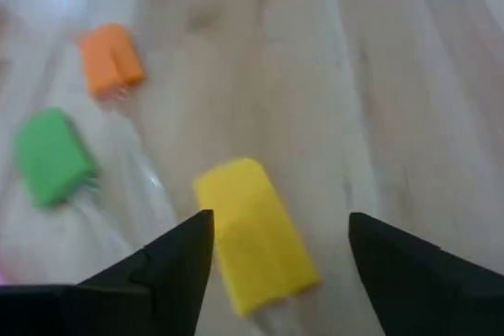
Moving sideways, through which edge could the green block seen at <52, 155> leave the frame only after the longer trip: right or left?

right

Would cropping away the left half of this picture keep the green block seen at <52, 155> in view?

no

